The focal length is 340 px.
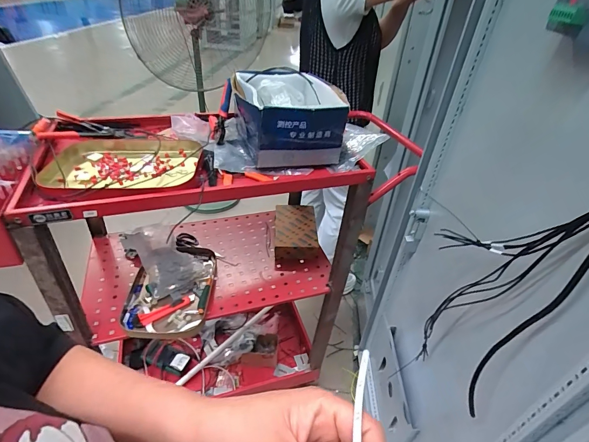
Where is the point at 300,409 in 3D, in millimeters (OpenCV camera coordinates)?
(4, 121, 219)

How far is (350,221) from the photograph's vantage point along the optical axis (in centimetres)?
85.3

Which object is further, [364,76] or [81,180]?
[364,76]

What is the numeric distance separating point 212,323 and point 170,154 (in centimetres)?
79.0

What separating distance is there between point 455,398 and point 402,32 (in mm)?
1398

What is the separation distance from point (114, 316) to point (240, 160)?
1.614 feet

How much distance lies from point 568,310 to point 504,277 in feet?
0.252

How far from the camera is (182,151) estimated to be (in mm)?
793

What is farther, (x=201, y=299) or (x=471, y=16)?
(x=201, y=299)

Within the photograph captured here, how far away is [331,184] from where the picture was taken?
745 millimetres

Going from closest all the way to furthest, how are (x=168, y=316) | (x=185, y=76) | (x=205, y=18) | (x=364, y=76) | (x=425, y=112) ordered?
(x=168, y=316) < (x=425, y=112) < (x=364, y=76) < (x=205, y=18) < (x=185, y=76)

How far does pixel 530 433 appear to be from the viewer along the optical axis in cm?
40.8

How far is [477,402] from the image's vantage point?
0.543 m

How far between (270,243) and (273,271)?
4.00 inches

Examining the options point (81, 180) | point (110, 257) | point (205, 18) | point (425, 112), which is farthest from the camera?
point (205, 18)

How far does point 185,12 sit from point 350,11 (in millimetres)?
937

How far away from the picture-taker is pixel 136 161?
29.66 inches

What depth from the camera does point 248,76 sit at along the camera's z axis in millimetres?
858

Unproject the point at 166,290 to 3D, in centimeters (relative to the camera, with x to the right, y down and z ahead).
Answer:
(-33.9, 18.4, 90.8)

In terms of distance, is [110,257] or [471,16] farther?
[110,257]

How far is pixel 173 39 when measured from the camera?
1.688 m

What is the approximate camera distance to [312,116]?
711mm

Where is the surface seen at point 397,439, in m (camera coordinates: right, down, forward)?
(0.266, 0.565, 0.886)
